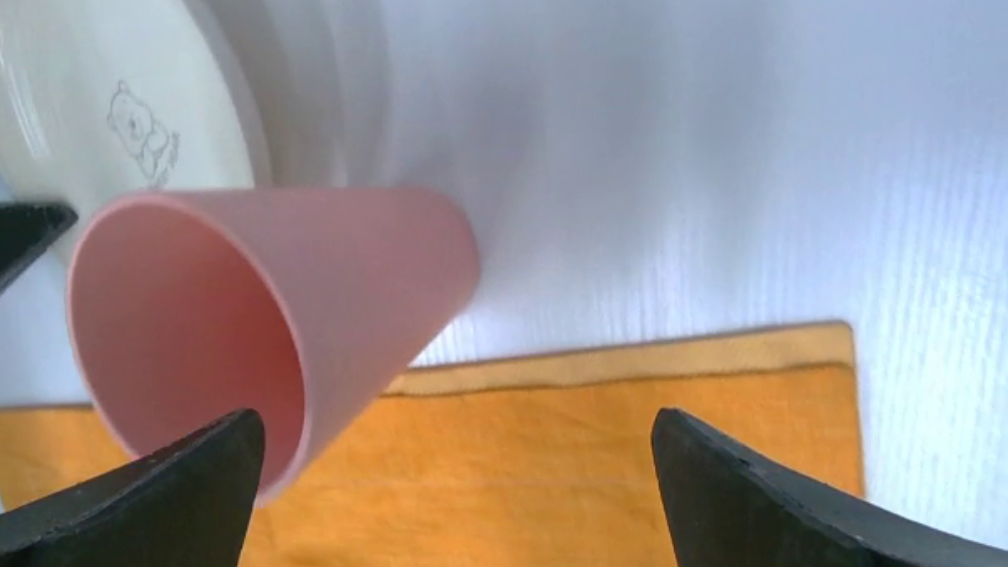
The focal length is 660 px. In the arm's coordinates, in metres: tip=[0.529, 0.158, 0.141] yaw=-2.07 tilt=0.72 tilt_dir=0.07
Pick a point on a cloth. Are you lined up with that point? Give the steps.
Cloth: at (467, 564)
Going straight down, the gripper lands at: (588, 304)
Error right in the image ≈ -0.052 m
Error up in the image ≈ -0.134 m
Image right, in the arm's axes = (cos(yaw), sin(yaw)) = (cos(-2.07), sin(-2.07)) = (-0.479, -0.878)
Image up, in the arm's axes = (-sin(yaw), cos(yaw)) = (0.878, -0.479)
Move = error right · image right + error up · image up = -0.052 · (-0.479, -0.878) + (-0.134) · (0.878, -0.479) = (-0.093, 0.110) m
Target = tip + move = (0.529, 0.158) + (-0.093, 0.110) = (0.436, 0.268) m
Distance to move = √((-0.093)² + 0.110²) = 0.144 m
Lined up (within 0.02 m)? 0.144 ≥ 0.02, so no
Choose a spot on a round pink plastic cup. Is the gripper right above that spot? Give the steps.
Round pink plastic cup: at (162, 330)
Going straight down, the gripper lands at: (588, 304)
Error right in the image ≈ -0.104 m
Error up in the image ≈ 0.004 m
Image right, in the arm's axes = (cos(yaw), sin(yaw)) = (cos(-2.07), sin(-2.07)) = (-0.479, -0.878)
Image up, in the arm's axes = (-sin(yaw), cos(yaw)) = (0.878, -0.479)
Move = error right · image right + error up · image up = -0.104 · (-0.479, -0.878) + 0.004 · (0.878, -0.479) = (0.053, 0.089) m
Target = tip + move = (0.529, 0.158) + (0.053, 0.089) = (0.582, 0.247) m
Distance to move = √(0.053² + 0.089²) = 0.104 m
Lined up (within 0.02 m)? 0.104 ≥ 0.02, so no
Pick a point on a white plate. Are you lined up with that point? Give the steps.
White plate: at (111, 91)
Going straight down, the gripper lands at: (588, 304)
Error right in the image ≈ -0.241 m
Error up in the image ≈ 0.081 m
Image right, in the arm's axes = (cos(yaw), sin(yaw)) = (cos(-2.07), sin(-2.07)) = (-0.479, -0.878)
Image up, in the arm's axes = (-sin(yaw), cos(yaw)) = (0.878, -0.479)
Move = error right · image right + error up · image up = -0.241 · (-0.479, -0.878) + 0.081 · (0.878, -0.479) = (0.187, 0.173) m
Target = tip + move = (0.529, 0.158) + (0.187, 0.173) = (0.716, 0.331) m
Distance to move = √(0.187² + 0.173²) = 0.255 m
Lined up (within 0.02 m)? 0.255 ≥ 0.02, so no
